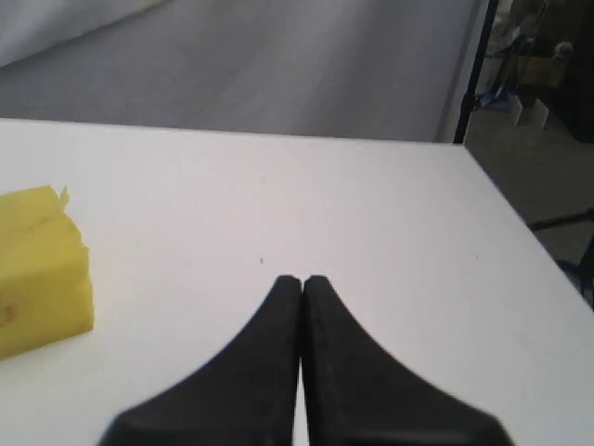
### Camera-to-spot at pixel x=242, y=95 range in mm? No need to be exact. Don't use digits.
one thousand one hundred seventy millimetres

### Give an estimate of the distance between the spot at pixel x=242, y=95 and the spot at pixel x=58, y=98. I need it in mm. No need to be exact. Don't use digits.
four hundred forty-six millimetres

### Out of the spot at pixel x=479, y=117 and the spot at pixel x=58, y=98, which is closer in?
the spot at pixel x=58, y=98

